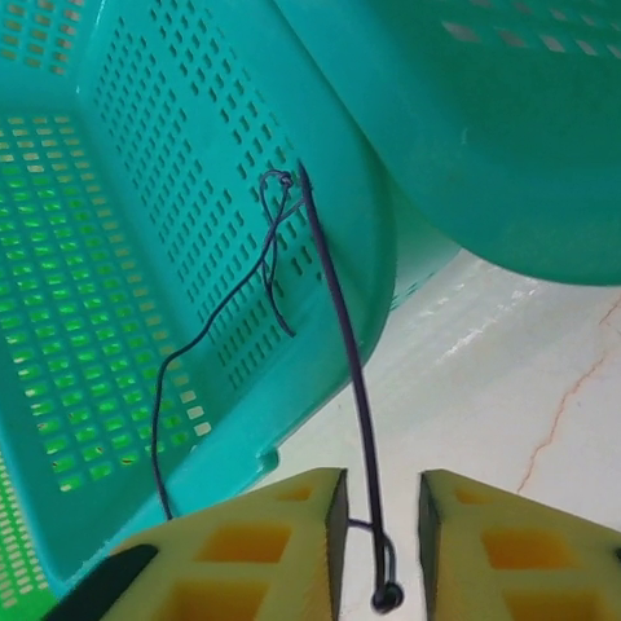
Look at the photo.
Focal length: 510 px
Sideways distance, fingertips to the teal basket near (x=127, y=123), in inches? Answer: Should be 6.4 inches to the left.
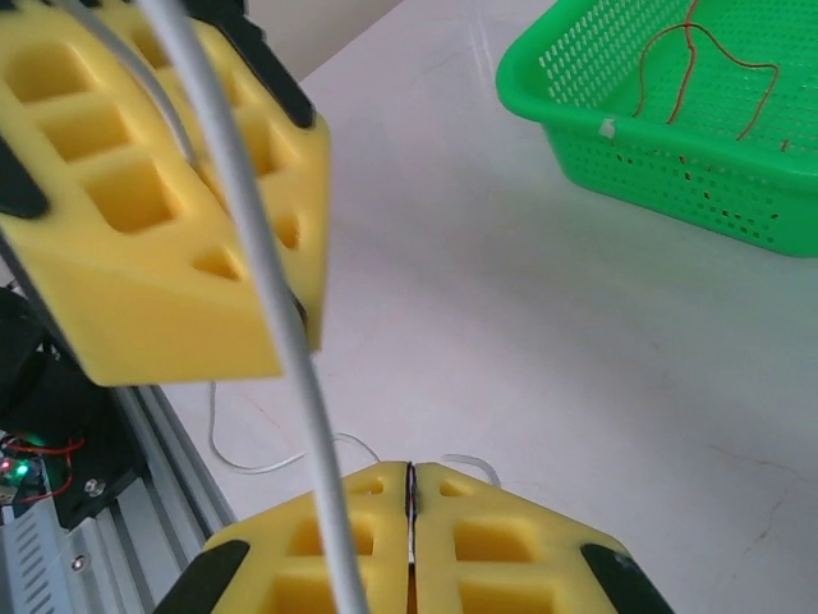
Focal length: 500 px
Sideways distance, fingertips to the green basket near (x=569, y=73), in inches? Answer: Should be 4.7 inches to the right.
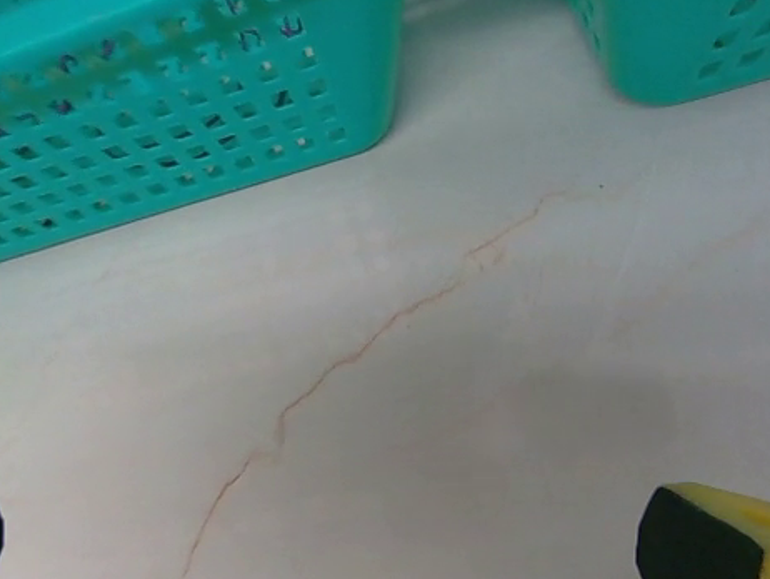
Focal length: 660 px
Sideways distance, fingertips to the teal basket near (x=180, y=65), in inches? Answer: Should be 1.3 inches to the left.
